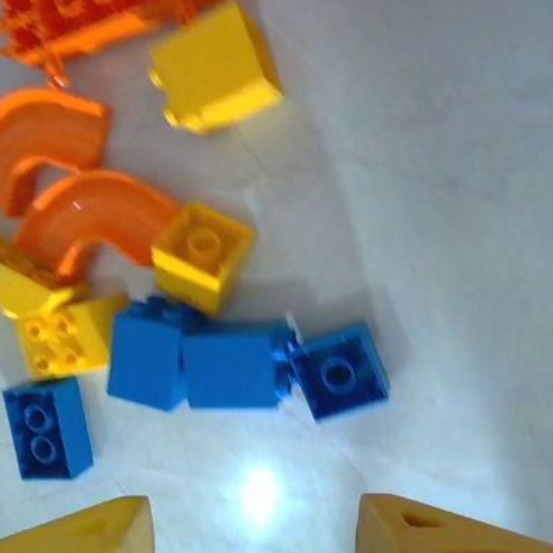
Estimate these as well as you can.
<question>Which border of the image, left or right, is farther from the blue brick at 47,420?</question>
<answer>right</answer>
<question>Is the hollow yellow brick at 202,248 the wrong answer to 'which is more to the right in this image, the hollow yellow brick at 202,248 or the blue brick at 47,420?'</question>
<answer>no</answer>
